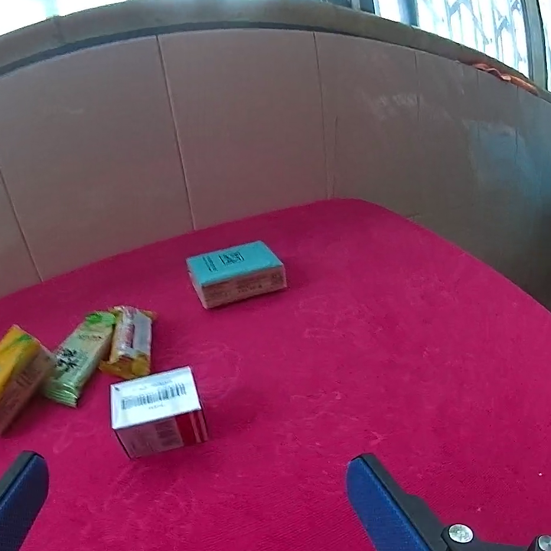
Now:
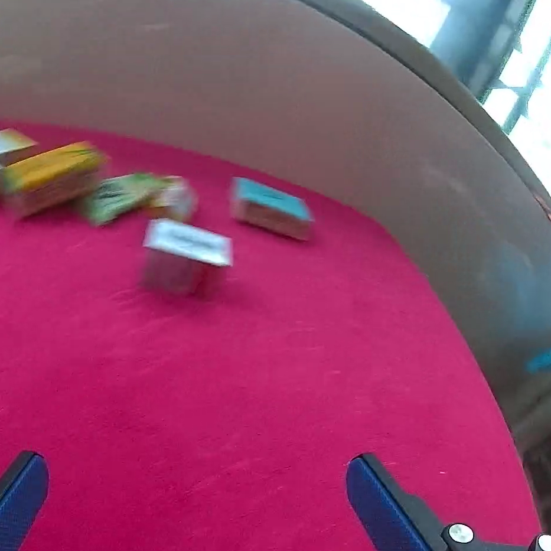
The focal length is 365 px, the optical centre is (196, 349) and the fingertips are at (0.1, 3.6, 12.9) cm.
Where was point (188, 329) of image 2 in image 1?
[197, 488]
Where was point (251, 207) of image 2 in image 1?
[213, 289]
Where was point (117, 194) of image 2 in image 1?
[75, 360]
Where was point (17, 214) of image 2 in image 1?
out of view
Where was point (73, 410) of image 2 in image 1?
out of view
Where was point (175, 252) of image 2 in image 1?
[143, 421]
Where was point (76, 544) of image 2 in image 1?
out of view
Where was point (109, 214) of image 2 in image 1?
[76, 389]
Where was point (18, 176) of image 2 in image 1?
out of view
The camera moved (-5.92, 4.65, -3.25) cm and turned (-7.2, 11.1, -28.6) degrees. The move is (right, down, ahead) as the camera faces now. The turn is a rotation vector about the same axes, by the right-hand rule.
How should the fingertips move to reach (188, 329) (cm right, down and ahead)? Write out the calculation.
Match in image 1: (197, 488)
Lens distortion: small
With the camera's turn undone = (197, 488) rotated by (7.2, -11.1, 28.6) degrees = (73, 410)
Parallax in x = 73 - 188 = -115 px
Pixels from centre = 73 - 196 = -123 px
Depth = (focal length * move right - pixels from centre * move ahead) / parallax = (365 * (-5.92) - (-123) * (-3.25)) / (-115) = (-2160.8 - 399.75) / (-115) = -2560.55 / (-115) = 22.3 cm
Right of the camera = (x - centre x) * depth / focal length = (188 - 196) * 22.3 / 365 = -0.5 cm
Down from the camera = (y - centre y) * depth / focal length = (329 - 349) * 22.3 / 365 = -1.2 cm
Offset = (right, down, depth) - fingertips = (-0.5, -1.2, 22.3) - (0.1, 3.6, 12.9) = (-0.6, -4.8, 9.4) cm
Between the fingers? no
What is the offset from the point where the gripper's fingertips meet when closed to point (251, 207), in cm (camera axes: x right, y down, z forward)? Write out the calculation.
Match in image 1: (213, 289)
Lens distortion: small
With the camera's turn undone = (213, 289) rotated by (7.2, -11.1, 28.6) degrees = (183, 241)
Parallax in x = 183 - 251 = -68 px
Pixels from centre = 183 - 196 = -13 px
Depth = (focal length * move right - pixels from centre * move ahead) / parallax = (365 * (-5.92) - (-13) * (-3.25)) / (-68) = (-2160.8 - 42.25) / (-68) = -2203.05 / (-68) = 32.4 cm
Right of the camera: about 5.2 cm
Down from the camera: about -13.4 cm
Offset = (right, down, depth) - fingertips = (5.2, -13.4, 32.4) - (0.1, 3.6, 12.9) = (5.1, -17.0, 19.5) cm
Between the fingers? no
